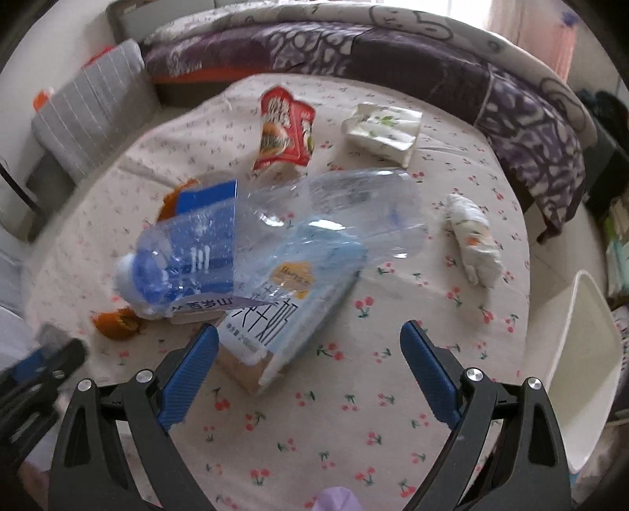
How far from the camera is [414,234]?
0.114 m

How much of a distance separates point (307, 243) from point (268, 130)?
151 mm

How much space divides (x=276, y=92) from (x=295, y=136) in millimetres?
52

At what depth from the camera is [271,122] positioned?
0.664 feet

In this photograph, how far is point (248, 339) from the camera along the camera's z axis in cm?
13.6

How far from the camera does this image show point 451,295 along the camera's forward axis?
0.172 m

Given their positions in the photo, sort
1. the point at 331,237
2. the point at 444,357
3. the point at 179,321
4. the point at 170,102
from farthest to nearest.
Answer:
1. the point at 170,102
2. the point at 179,321
3. the point at 331,237
4. the point at 444,357

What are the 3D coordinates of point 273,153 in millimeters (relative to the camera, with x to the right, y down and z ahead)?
(-33, -97, 204)

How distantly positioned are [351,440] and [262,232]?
0.148 m

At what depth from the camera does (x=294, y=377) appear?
6.17 inches

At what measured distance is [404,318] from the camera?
16.9 centimetres

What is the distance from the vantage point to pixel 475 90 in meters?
0.269

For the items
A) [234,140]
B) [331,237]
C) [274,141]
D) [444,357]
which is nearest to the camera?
[444,357]

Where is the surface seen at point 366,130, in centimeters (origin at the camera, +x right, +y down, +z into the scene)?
(6.1, -14.0, 23.0)

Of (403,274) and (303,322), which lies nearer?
(303,322)

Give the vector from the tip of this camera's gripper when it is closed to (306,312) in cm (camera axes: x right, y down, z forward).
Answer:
(-0.3, -0.5, 1.3)

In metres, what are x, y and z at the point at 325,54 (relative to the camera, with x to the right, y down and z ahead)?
(0.033, -0.445, 0.383)

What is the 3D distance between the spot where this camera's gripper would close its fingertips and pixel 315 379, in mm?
53

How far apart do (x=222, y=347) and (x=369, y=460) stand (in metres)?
0.129

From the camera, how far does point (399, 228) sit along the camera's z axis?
113mm

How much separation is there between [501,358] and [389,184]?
169 mm

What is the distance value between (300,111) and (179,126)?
23.9cm

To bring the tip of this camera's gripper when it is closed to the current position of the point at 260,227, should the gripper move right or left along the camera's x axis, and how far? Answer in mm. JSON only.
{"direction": "left", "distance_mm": 25}

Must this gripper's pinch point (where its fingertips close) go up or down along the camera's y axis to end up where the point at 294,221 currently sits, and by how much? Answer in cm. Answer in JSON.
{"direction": "up", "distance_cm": 5.5}

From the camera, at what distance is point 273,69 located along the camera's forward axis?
1.561 feet

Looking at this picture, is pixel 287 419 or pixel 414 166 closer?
pixel 287 419
